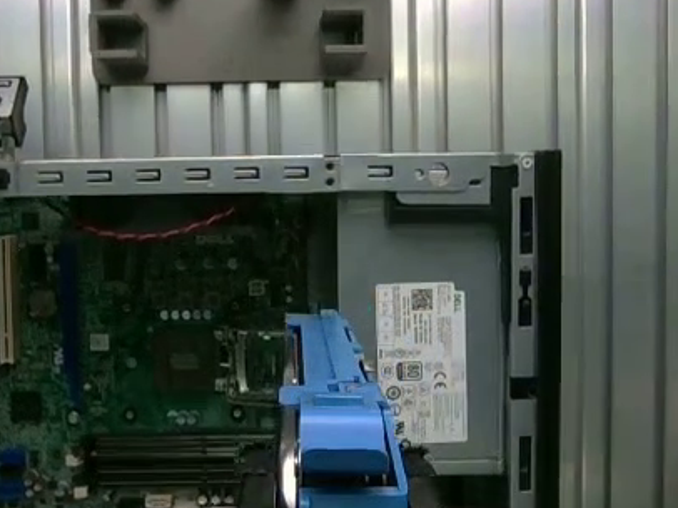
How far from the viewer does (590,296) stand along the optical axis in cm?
48.7

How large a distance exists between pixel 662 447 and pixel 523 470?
0.778 feet

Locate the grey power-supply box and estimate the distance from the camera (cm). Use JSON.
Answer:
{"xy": [421, 360], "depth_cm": 31.9}

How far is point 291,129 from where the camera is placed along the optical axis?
0.459 metres

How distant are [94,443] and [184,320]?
10.5 cm

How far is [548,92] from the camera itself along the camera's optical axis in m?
0.473

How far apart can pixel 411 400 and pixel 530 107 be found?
25.1 cm

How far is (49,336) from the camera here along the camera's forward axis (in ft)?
1.444

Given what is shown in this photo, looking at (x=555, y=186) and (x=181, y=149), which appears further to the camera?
(x=181, y=149)

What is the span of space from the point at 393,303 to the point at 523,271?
0.200 feet

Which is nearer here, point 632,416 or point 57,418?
point 57,418

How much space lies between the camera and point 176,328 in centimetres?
44.7

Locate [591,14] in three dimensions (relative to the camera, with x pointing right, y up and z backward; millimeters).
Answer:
(178, 169, -472)

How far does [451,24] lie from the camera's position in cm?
46.4

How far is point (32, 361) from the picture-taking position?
0.441 meters

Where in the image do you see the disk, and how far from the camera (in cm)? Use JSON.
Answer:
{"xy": [338, 448], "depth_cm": 12.9}

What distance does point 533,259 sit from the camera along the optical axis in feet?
1.017

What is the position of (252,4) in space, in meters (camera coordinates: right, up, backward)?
(-0.059, 0.172, -0.445)

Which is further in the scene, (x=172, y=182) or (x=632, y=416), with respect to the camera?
(x=632, y=416)
